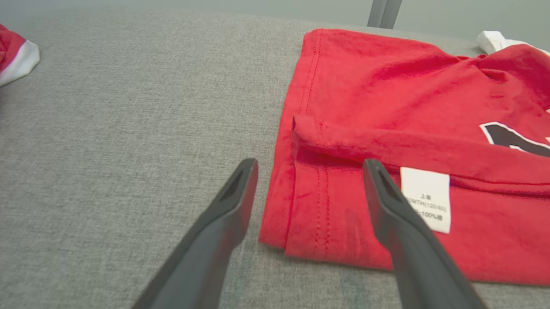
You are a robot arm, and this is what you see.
Which is at less depth: the spot at x=350, y=226 or the spot at x=364, y=12?
spot at x=350, y=226
Does the camera see the spot at x=536, y=252 at a greater distance than the spot at x=22, y=186? (yes/no)
No.
Note to self: check how much farther the spot at x=318, y=133 is from the camera than the spot at x=379, y=176. Give it in centimeters. Leave out the unit.
4.5
please estimate depth for the spot at x=139, y=93
Give it in centimeters. Leave out the unit.
19.7
